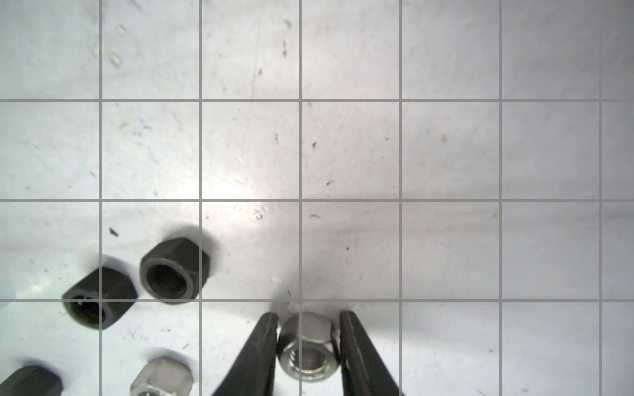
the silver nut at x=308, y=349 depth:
4 inches.
